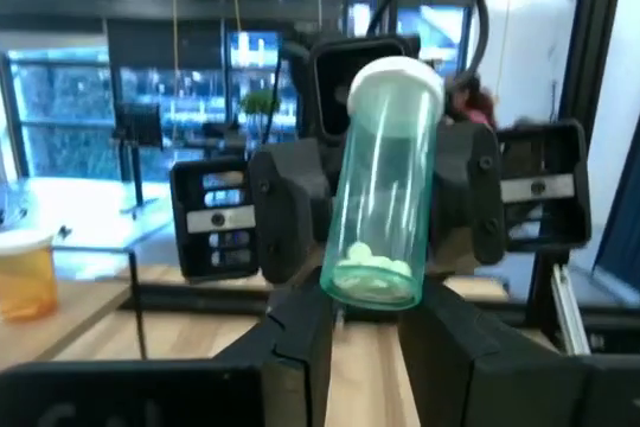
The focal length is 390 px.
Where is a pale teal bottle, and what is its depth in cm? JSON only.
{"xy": [373, 266], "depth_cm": 8.5}
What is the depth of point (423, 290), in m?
0.09
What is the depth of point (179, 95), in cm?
399.4
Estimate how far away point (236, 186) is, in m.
0.19
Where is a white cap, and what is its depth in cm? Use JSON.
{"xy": [16, 242], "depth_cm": 29.3}
